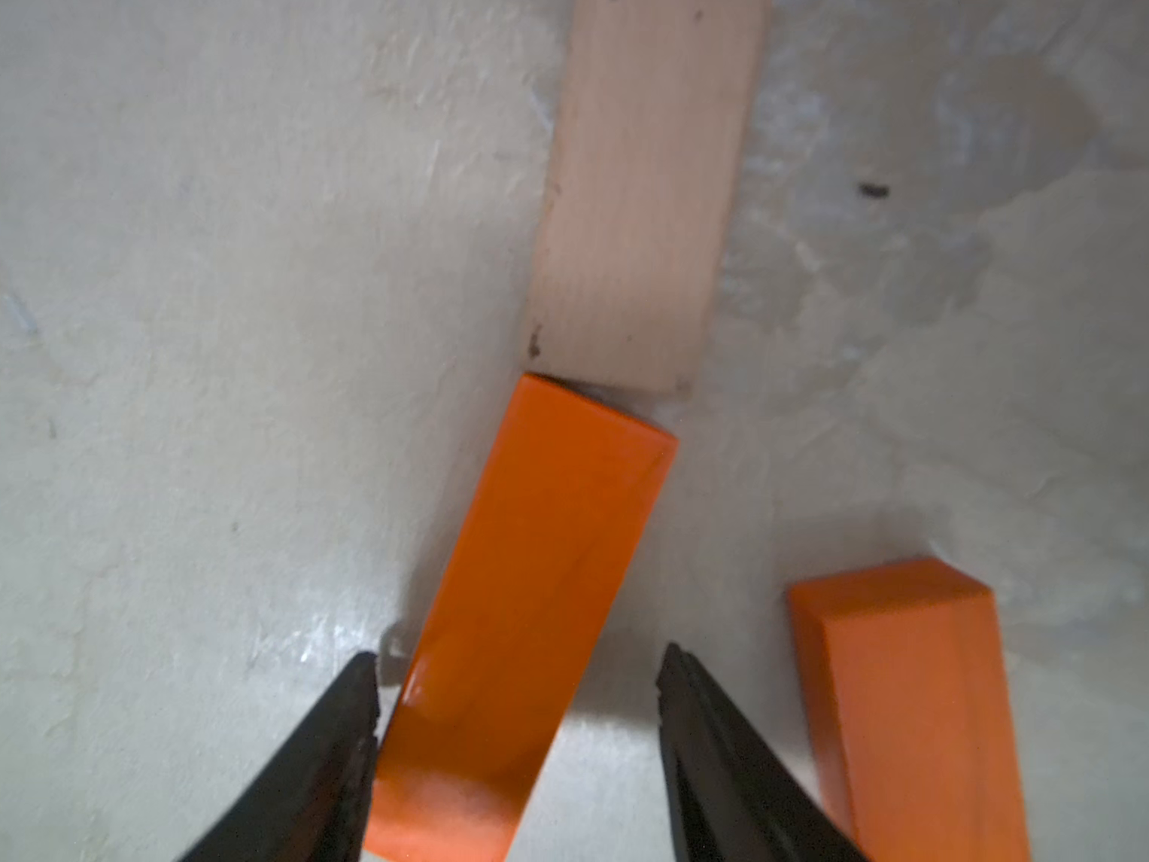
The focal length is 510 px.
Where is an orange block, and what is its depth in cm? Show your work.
Position in the image: (578, 464)
Edges: (433, 605), (584, 669)
Apparent span = √((584 − 433)² + (669 − 605)²) = 164 px
Actual span ≈ 2.8 cm
Depth = focal length × actual span / apparent span = 510 × 2.8 / 164 = 8.7 cm
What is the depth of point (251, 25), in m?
0.095
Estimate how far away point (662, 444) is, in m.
0.084
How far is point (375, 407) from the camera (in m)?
0.101
